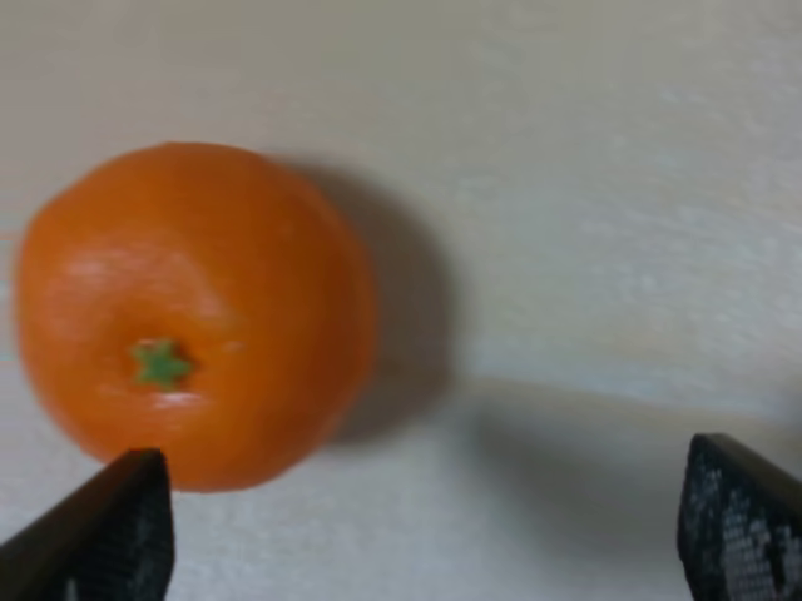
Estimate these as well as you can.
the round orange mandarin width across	0.075m
